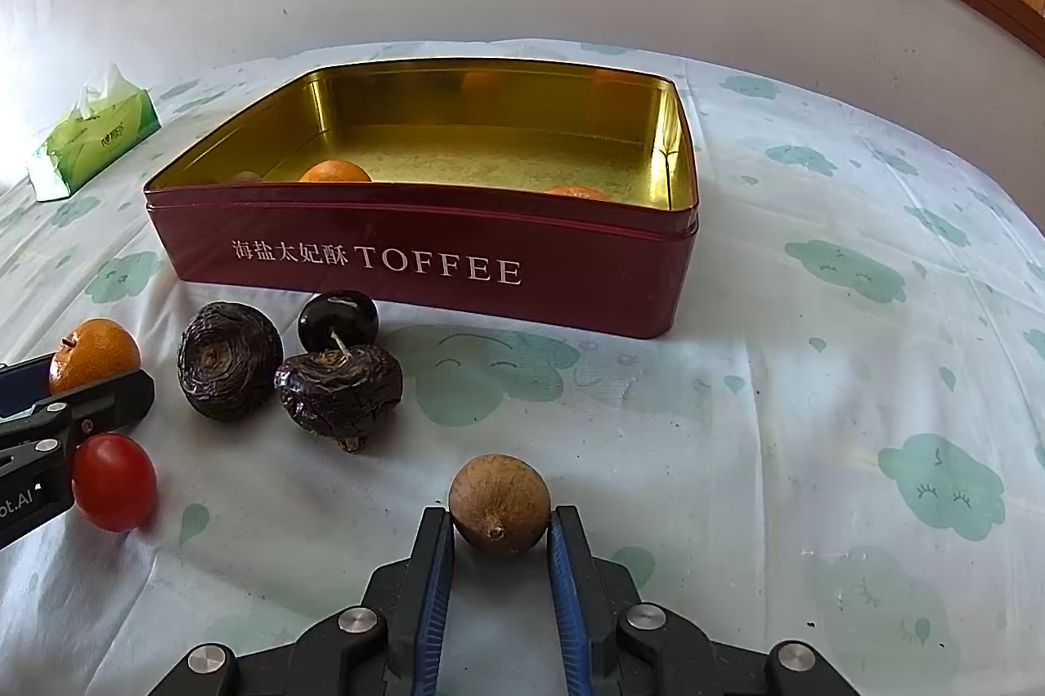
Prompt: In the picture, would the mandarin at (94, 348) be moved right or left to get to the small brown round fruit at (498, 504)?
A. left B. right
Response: B

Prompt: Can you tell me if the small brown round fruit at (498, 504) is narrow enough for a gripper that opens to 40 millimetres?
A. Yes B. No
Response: A

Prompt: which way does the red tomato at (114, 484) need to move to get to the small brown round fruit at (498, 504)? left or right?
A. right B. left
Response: A

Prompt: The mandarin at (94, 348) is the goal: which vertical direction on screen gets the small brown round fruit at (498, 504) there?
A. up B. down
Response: A

